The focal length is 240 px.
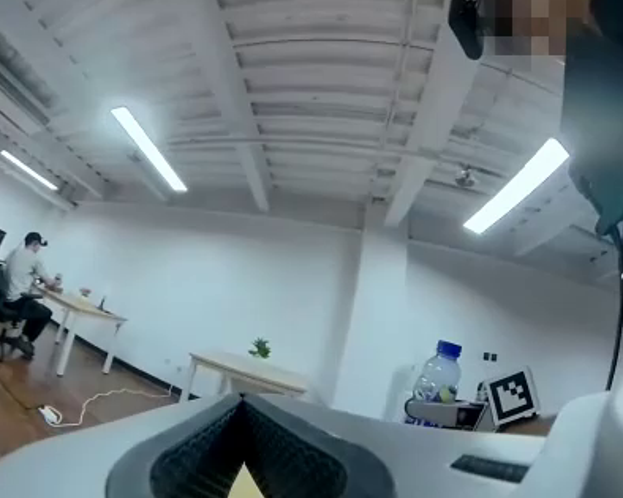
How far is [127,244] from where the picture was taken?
2.943m

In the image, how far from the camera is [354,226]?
3.006 metres

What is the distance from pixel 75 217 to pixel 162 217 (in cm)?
217.8

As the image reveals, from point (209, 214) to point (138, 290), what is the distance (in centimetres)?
149.3

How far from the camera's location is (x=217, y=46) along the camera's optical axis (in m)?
1.254

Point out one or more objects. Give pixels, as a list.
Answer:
- water bottle [438, 377]

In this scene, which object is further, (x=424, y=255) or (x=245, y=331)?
(x=424, y=255)

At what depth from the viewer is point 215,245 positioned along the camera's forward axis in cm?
295.3

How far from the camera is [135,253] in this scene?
2.884 metres

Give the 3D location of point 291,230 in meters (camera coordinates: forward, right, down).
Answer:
(3.048, -0.243, -0.242)

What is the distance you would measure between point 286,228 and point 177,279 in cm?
158.5

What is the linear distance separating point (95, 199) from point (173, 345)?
3245 millimetres

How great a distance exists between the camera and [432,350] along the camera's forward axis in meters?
2.562

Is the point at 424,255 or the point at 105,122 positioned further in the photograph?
the point at 424,255

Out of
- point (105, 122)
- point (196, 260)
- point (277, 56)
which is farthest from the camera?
point (196, 260)

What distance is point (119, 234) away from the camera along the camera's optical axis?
2998 millimetres

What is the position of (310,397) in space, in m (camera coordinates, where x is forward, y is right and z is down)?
(2.358, 0.060, 1.599)

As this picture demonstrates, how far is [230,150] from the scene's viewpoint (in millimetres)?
2523
